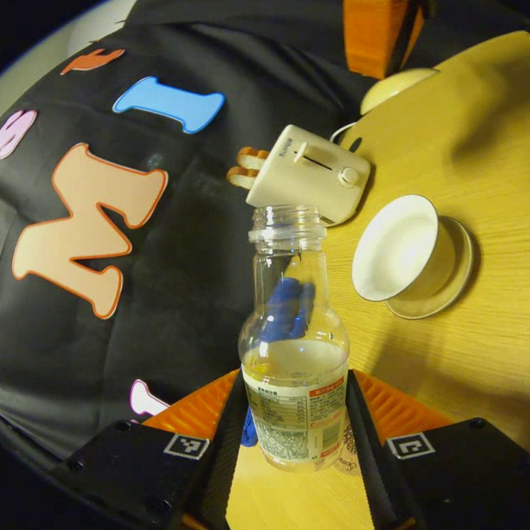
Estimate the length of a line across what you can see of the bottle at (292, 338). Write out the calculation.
Actual span ≈ 5.0 cm
Edge pixels: (239, 338), (347, 338)
Span in the image = 347 − 239 = 108 px
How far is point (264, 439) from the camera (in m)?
0.113
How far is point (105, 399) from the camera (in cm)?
40.6
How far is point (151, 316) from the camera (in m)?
0.459
